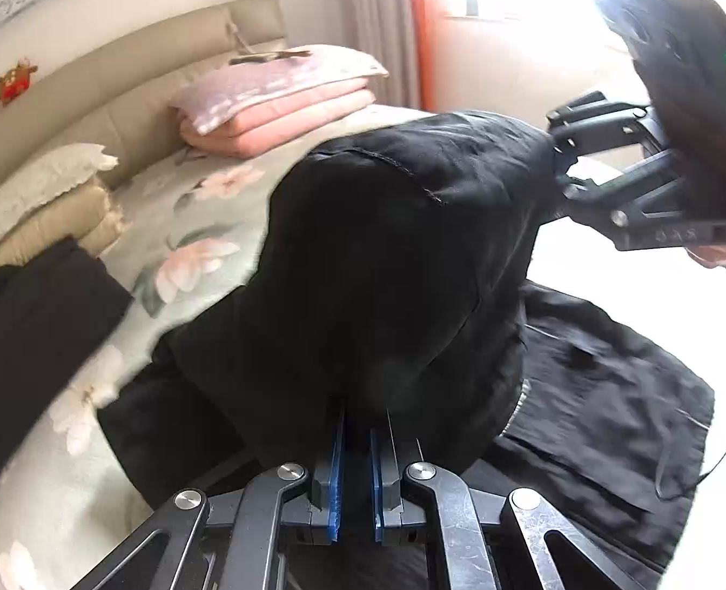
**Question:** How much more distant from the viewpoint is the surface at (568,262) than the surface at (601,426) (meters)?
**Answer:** 0.151 m

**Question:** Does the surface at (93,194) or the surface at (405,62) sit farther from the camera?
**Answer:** the surface at (405,62)

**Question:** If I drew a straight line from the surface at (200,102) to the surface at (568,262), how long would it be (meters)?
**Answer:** 1.044 m

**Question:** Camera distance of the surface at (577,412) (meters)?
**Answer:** 0.298 m

